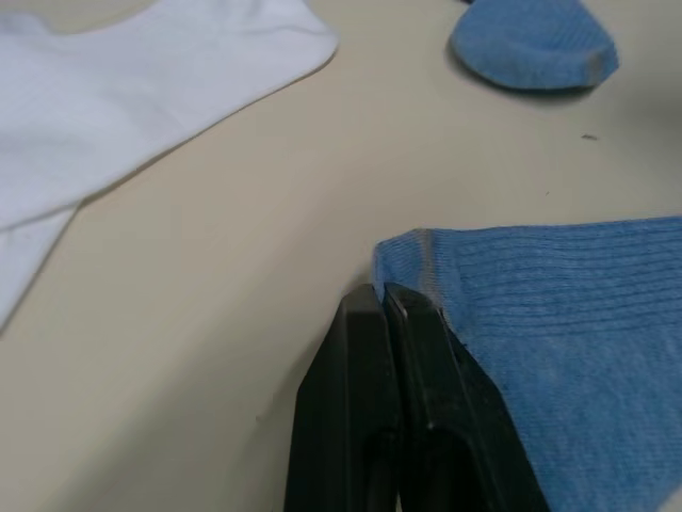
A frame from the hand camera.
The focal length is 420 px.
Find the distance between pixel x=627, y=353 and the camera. Its depth is about 4.4 in.
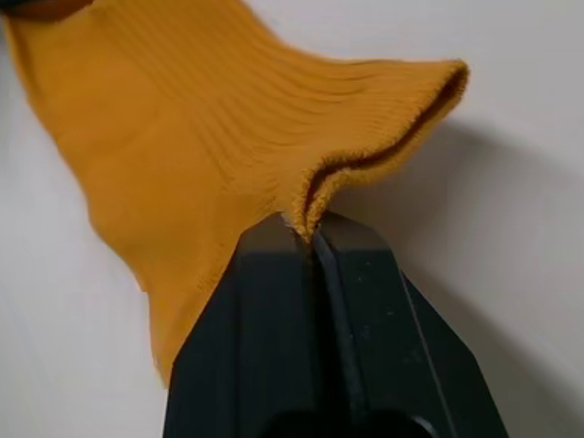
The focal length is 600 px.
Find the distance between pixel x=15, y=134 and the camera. Its depth is about 8.4 in.
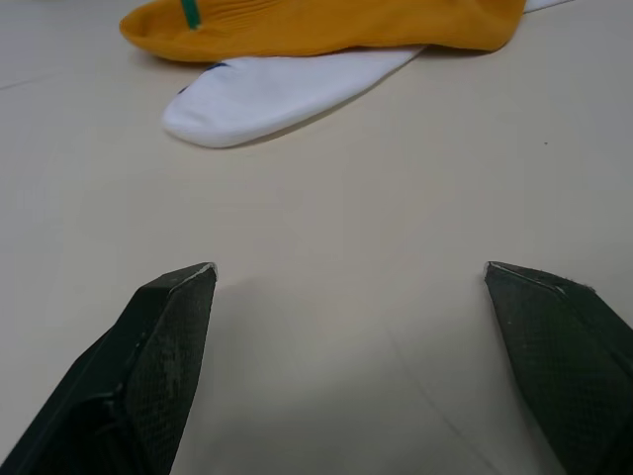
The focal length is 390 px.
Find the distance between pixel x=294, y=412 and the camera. Its depth is about 3.5 in.
